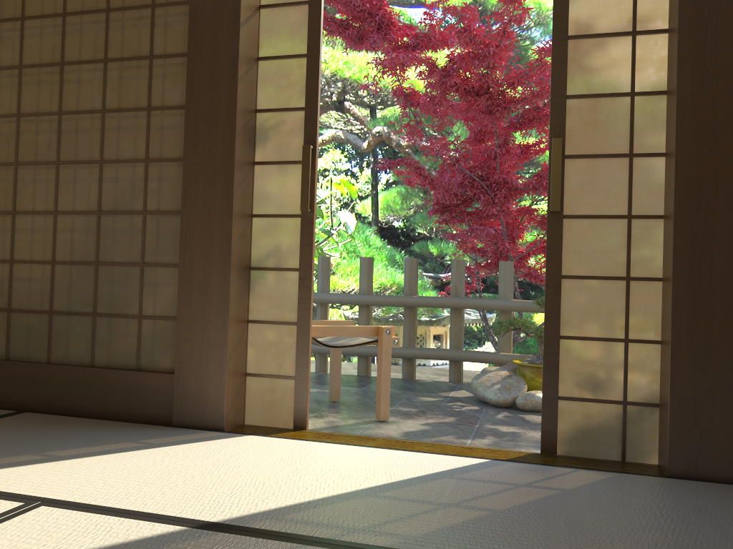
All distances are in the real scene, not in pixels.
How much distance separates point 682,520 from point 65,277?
9.27 ft

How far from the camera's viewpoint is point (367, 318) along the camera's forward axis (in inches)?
217

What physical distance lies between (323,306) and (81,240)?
2.73m

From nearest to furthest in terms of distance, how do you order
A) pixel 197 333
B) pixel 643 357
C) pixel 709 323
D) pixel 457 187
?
pixel 709 323, pixel 643 357, pixel 197 333, pixel 457 187

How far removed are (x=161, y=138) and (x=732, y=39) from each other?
2.42 meters

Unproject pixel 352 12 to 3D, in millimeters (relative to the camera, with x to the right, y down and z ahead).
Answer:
(-135, -2534, 6133)

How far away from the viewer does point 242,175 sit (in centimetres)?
289

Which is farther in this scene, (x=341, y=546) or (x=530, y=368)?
(x=530, y=368)

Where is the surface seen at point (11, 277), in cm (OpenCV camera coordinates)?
(-180, 1, 323)

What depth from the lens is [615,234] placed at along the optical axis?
2.58 meters

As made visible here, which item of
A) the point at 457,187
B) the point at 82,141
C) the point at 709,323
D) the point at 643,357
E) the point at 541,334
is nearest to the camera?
the point at 709,323

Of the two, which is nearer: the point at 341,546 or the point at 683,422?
the point at 341,546

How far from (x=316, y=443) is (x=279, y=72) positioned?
5.59ft

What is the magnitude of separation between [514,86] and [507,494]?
3.89 m

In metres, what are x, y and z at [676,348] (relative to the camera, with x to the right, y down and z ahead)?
(1.13, 0.27, 2.32)

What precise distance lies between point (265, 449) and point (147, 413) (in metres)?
0.77

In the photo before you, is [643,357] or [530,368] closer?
[643,357]

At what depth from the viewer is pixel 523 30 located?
28.9 feet

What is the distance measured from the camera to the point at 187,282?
9.38ft

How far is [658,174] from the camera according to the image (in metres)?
2.54

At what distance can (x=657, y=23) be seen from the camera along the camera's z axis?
2.56 metres

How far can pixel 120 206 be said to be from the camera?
10.1ft

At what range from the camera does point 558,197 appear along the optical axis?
2585mm
